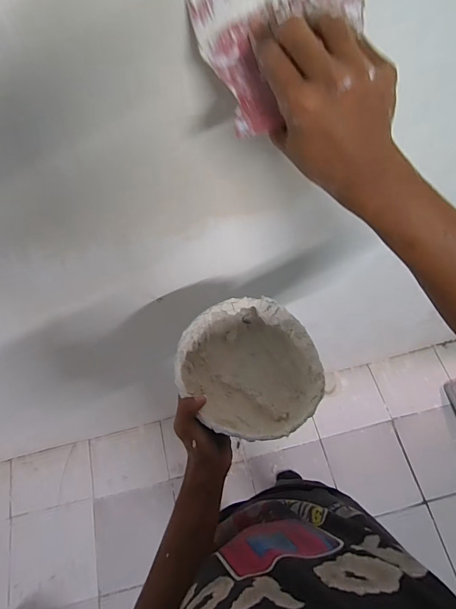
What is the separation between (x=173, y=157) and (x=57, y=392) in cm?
118.9

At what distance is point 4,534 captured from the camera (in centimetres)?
119.5

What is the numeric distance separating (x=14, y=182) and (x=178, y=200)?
161 millimetres

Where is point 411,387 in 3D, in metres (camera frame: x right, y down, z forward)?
(0.711, 0.320, 1.406)

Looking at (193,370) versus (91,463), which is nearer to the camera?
(193,370)

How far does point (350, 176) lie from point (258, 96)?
91 millimetres

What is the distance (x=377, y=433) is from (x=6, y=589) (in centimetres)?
133.0

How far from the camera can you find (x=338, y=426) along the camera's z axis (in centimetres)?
138.3

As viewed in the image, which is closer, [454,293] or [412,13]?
[454,293]

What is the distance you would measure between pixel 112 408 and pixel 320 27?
136.5cm

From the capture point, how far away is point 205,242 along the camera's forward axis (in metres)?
0.485

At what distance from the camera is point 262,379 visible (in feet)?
1.777

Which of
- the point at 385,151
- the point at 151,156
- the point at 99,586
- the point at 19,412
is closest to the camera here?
the point at 385,151

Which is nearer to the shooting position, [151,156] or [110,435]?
[151,156]

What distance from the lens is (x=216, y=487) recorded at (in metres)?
0.445

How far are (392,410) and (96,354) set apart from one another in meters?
1.136

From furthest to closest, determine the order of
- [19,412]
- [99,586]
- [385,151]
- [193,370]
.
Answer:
[19,412] > [99,586] > [193,370] > [385,151]

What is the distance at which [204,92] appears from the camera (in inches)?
12.24

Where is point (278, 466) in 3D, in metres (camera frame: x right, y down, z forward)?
(0.181, 0.582, 1.302)

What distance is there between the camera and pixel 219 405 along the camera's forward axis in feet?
1.688

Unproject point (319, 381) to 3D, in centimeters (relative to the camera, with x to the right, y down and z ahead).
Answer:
(11.9, 10.1, 47.2)

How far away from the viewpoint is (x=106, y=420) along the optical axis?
1372 mm

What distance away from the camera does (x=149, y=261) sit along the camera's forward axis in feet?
1.643
